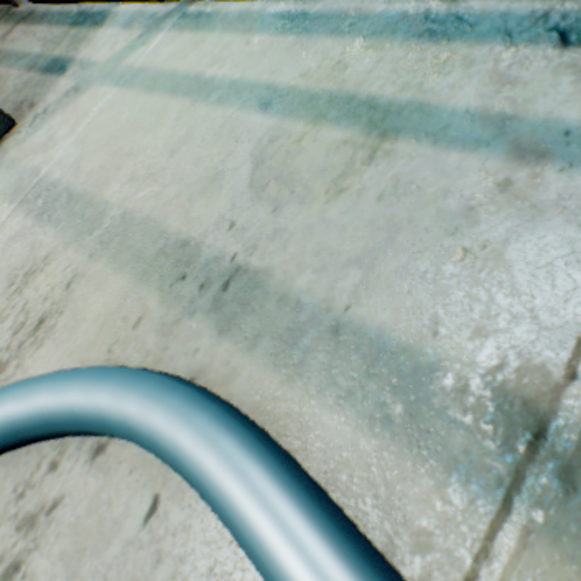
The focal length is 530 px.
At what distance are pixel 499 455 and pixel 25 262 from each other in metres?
1.00

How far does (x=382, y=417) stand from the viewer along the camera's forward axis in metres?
0.58

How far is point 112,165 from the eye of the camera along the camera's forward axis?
1.17 meters

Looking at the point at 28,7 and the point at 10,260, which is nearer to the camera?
the point at 10,260

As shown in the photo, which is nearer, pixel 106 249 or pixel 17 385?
pixel 17 385

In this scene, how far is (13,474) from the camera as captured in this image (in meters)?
0.85

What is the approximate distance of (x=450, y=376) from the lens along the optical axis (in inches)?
21.9

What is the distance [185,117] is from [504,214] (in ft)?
2.44

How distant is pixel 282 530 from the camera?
50cm

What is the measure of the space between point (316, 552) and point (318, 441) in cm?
14

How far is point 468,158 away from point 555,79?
162 millimetres

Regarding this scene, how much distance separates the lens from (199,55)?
48.1 inches

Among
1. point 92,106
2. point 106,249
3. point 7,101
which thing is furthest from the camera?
point 7,101

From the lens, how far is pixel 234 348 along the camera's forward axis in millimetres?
738

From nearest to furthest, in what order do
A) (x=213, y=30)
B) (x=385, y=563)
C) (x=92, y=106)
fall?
(x=385, y=563)
(x=213, y=30)
(x=92, y=106)

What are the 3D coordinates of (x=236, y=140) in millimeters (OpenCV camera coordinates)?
(-96, -280, 978)

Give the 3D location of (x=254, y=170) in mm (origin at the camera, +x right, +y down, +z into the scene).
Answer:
(-58, -209, 907)

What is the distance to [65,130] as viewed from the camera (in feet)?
4.53

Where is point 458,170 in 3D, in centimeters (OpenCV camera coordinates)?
(23, -16, 68)

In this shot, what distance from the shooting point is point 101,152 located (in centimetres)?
122

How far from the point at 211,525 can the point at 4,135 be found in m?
1.33

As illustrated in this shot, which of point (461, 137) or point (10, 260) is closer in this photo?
point (461, 137)

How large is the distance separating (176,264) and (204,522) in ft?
1.35
